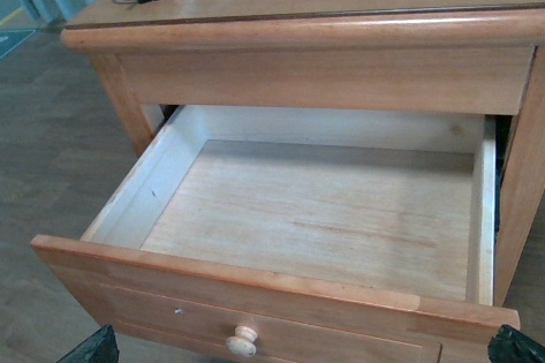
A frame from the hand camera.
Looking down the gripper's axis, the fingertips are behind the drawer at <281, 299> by 178 millimeters.
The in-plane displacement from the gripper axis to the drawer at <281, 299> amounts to 7 millimeters right and 130 millimeters down.
